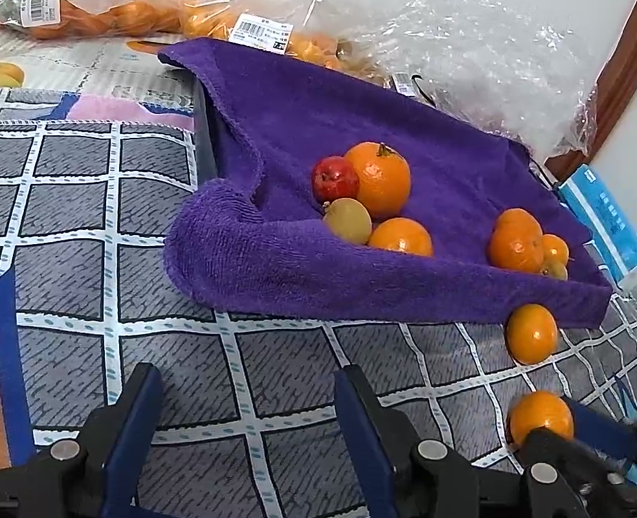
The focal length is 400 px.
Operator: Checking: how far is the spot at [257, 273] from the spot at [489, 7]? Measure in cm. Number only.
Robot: 39.8
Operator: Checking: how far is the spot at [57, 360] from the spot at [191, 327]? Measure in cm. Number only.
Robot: 4.8
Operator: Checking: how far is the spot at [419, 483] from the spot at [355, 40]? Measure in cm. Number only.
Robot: 42.2
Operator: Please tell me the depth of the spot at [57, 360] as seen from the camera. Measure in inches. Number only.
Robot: 3.9
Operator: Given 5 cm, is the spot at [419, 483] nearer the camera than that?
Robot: No
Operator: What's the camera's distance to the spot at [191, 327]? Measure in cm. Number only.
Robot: 13.2
